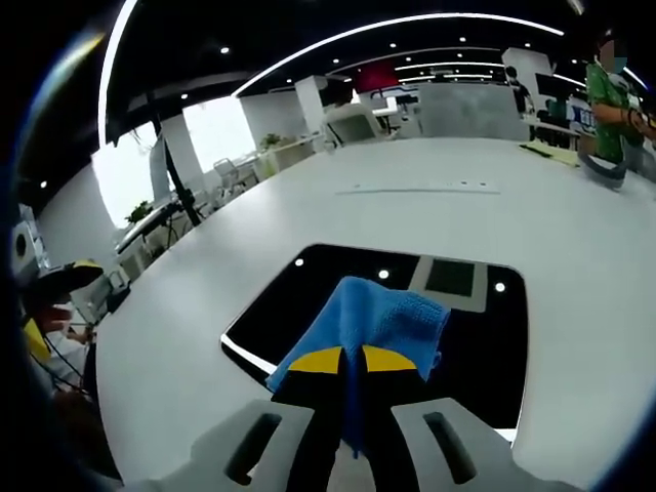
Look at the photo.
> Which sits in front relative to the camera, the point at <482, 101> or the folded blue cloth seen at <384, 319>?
folded blue cloth seen at <384, 319>
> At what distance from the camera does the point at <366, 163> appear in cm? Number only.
55.8
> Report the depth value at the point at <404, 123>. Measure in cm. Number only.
200.6
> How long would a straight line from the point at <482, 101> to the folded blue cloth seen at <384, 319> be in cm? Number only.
97.6
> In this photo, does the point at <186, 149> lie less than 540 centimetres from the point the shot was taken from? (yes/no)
Yes.
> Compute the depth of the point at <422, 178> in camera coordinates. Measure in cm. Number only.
36.4
